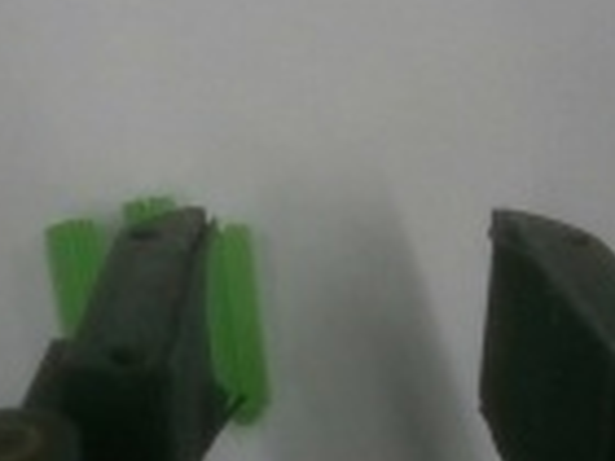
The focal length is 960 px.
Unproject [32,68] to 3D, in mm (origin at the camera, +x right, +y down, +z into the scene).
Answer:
(-38, -22, 130)

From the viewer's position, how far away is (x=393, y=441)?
127 millimetres

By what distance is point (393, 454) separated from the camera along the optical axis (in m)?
0.127

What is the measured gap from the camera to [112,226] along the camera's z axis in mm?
128

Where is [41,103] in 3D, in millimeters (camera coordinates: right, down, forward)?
(-37, -18, 129)

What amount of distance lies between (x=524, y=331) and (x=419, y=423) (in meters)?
0.046

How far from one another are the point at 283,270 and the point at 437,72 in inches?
1.37

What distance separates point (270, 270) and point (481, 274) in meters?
0.028

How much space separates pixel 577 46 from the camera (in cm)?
13.5

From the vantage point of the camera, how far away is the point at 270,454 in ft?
0.415

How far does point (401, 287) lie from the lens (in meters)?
0.130

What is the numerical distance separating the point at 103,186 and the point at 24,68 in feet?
0.066

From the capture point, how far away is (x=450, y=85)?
0.436 ft

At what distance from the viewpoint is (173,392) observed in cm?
7.4

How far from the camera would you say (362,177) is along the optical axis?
131 millimetres

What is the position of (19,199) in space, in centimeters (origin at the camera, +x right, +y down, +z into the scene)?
(-3.9, -0.4, 12.8)

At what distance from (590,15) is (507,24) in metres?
0.012

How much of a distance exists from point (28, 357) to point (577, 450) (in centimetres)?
7.7
